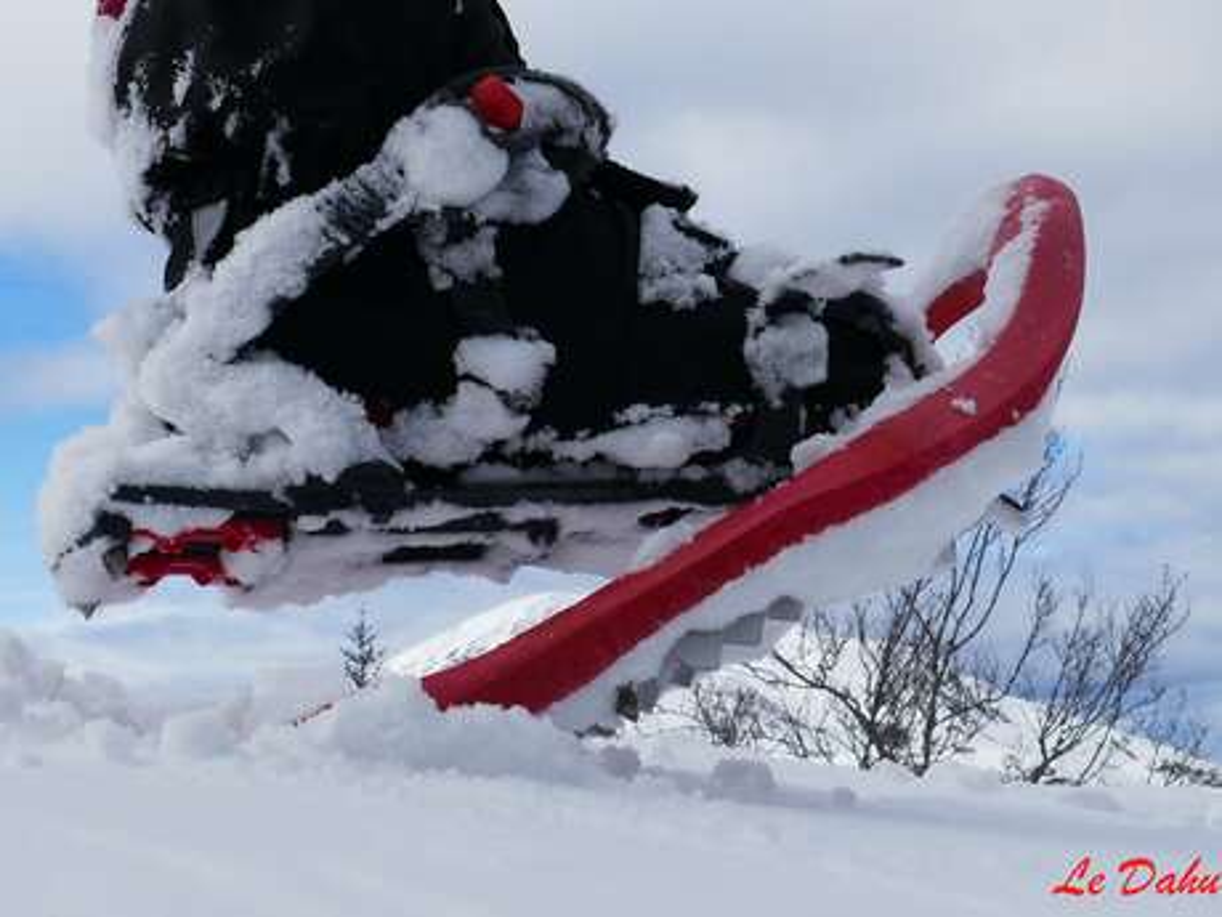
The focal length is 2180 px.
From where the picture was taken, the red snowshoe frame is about 93.9 cm away.
